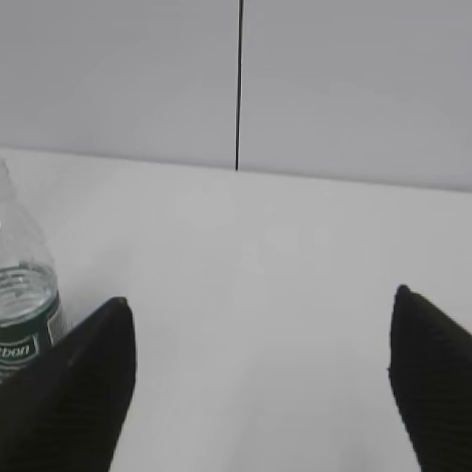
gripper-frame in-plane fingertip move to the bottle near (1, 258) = Left by 153 mm, down by 68 mm
